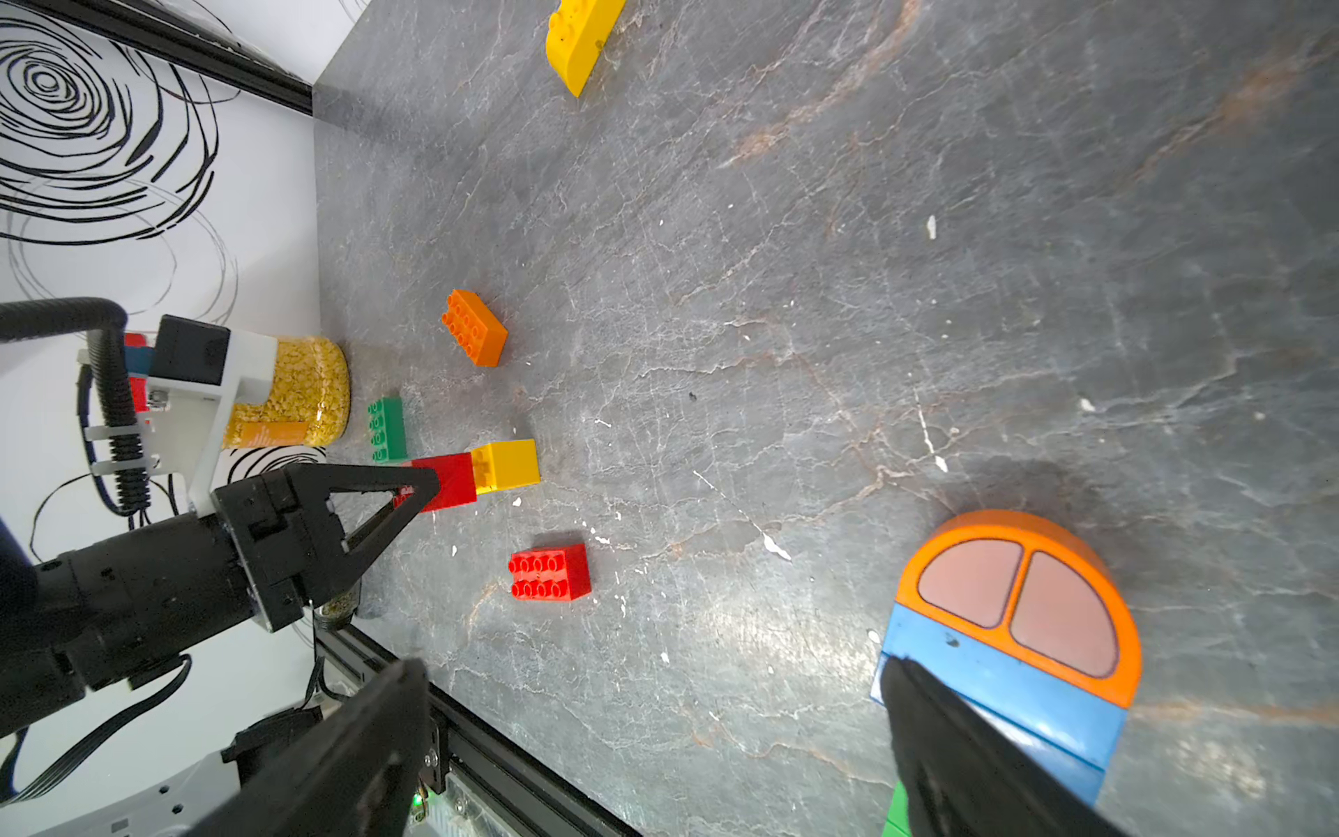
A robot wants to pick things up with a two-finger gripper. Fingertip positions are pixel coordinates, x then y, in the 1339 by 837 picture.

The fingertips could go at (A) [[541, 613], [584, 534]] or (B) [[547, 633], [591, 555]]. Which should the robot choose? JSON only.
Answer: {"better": "A", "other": "slips"}

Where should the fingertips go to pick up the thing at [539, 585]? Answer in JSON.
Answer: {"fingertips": [[549, 531], [560, 610]]}

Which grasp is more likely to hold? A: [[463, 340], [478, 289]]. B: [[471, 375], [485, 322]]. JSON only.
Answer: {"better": "A", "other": "finger_hits_object"}

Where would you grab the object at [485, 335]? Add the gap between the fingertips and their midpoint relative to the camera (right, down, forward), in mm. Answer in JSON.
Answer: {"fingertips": [[469, 372], [502, 288]], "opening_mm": 79, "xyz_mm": [-142, -66, 389]}

